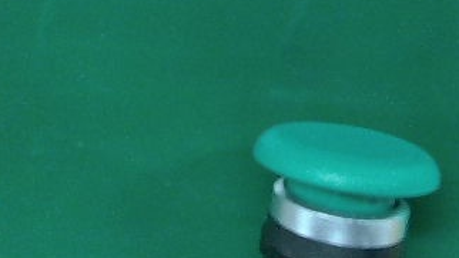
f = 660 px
the green button located at x=347, y=161 maximum length (mm) = 41
the green button located at x=347, y=161 camera range (mm) = 141
